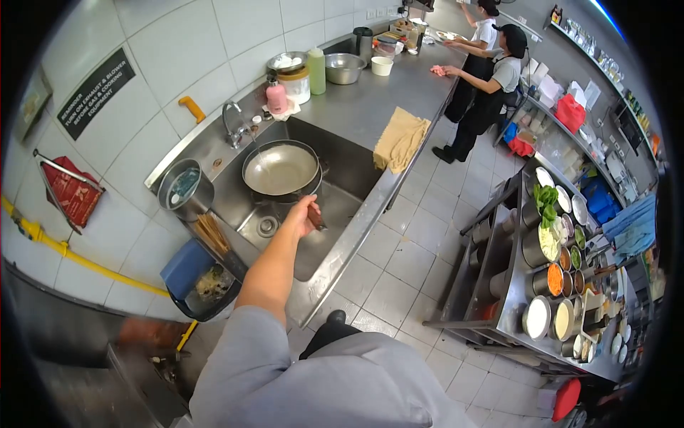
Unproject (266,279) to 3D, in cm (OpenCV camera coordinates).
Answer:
(-13.4, 11.8, 38.7)

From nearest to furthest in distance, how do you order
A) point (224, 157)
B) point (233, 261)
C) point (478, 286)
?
point (233, 261) < point (224, 157) < point (478, 286)

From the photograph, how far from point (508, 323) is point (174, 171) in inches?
52.26

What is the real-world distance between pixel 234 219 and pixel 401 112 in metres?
0.917

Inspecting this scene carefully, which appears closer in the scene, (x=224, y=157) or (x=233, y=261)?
(x=233, y=261)

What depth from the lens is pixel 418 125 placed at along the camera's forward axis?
0.855m

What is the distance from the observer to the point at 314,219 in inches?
22.52

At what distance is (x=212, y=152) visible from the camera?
0.753 meters

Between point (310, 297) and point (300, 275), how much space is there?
0.404m

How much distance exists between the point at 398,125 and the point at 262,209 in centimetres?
73.5

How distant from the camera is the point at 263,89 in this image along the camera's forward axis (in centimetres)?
80.6

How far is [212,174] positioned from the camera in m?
0.732

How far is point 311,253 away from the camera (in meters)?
1.066

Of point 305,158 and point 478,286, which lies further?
point 478,286

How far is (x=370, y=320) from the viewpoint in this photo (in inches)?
53.43

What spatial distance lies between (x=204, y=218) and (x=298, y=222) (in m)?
0.317

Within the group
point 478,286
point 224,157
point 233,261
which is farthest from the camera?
point 478,286

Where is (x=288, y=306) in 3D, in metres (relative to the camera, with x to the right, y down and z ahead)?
(-0.135, 0.244, 0.554)

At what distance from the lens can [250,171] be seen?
80.4cm

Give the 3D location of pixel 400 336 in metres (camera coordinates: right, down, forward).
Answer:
(0.430, 0.821, 1.315)

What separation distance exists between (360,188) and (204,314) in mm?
998

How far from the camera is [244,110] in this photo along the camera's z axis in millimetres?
803
